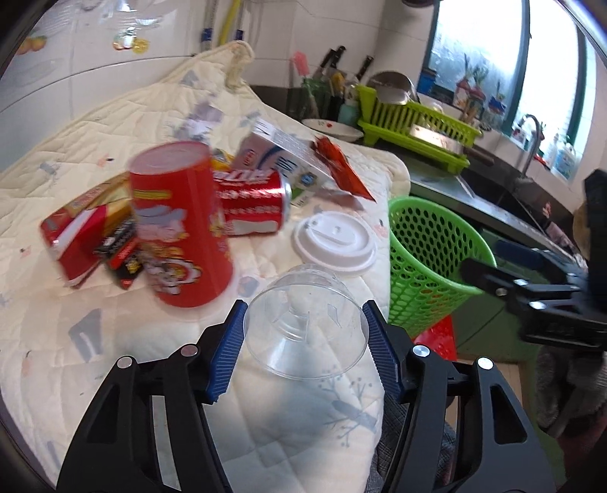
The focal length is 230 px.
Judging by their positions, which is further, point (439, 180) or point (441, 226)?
point (439, 180)

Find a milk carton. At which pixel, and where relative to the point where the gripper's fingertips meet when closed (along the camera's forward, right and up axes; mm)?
(280, 155), offset (111, -26, 133)

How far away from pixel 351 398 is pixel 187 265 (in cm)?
14.3

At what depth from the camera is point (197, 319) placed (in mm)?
162

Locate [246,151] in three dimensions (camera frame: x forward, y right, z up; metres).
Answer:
(0.236, -0.065, 0.103)

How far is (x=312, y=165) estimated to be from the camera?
0.833 feet

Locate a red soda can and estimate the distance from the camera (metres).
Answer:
(250, 204), 0.206 metres

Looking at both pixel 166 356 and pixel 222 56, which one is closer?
pixel 166 356

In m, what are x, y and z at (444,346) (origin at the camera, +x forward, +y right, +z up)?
(0.481, 0.355, -0.258)

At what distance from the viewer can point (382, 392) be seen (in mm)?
143

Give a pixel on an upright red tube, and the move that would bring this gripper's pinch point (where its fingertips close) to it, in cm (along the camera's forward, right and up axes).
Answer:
[178, 223], offset (-1.2, -7.2, 4.7)

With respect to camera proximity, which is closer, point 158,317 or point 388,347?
point 388,347

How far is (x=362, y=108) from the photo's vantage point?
23.89 inches

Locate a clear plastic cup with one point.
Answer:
(307,326)

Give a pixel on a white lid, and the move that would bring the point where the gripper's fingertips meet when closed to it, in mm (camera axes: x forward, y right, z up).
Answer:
(334, 242), offset (103, 29, 37)

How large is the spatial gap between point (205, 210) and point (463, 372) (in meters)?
0.15

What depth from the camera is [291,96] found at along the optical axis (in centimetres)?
70.7

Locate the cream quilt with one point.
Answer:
[60, 385]

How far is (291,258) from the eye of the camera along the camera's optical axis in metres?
0.23

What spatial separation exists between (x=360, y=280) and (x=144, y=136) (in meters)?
0.44

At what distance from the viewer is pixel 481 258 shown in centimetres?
39.8

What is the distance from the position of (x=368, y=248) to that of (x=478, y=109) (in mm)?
1029

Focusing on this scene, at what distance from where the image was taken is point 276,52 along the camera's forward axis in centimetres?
60.0
